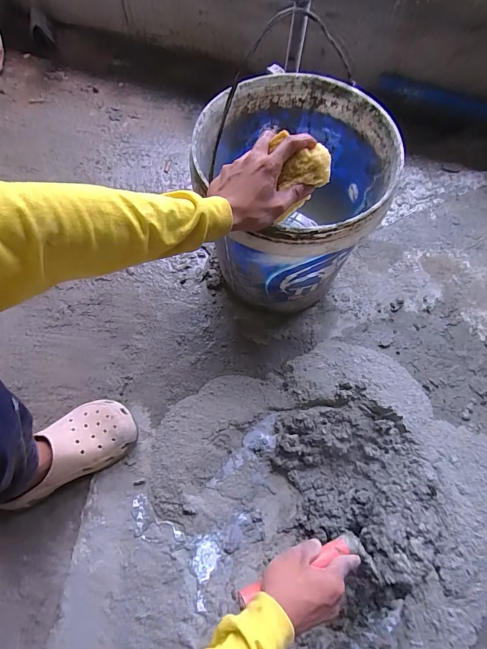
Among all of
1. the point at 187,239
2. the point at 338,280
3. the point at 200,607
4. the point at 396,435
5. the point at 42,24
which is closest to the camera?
the point at 187,239

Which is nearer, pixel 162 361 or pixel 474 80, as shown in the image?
pixel 162 361

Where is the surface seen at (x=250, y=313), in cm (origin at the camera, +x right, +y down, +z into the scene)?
(1.5, -2.4, 75.6)

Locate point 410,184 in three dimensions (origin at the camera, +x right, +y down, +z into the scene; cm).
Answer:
(42.1, -35.4, 91.1)

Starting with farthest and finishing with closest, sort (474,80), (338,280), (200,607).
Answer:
(474,80) > (338,280) > (200,607)

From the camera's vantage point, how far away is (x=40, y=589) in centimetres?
57.3

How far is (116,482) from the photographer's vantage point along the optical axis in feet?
2.043

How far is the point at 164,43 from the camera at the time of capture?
104.9 centimetres

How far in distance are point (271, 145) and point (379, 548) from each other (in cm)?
53.5

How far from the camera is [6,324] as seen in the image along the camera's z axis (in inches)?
28.40

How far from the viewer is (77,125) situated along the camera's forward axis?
92.4 centimetres

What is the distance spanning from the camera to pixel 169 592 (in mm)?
540

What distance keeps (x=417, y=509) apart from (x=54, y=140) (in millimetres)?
1109

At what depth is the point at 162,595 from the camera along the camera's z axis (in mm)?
541

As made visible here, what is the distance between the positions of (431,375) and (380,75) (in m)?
0.813

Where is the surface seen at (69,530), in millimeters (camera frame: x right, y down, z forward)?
(-296, 350, 603)

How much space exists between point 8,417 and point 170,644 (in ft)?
1.465

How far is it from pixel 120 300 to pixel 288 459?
465 mm

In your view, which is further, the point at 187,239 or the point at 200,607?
the point at 200,607

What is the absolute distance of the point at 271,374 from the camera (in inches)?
27.69

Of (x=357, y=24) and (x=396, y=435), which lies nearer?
(x=396, y=435)

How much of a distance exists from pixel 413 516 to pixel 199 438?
339 millimetres

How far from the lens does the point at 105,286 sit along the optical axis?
76.6cm
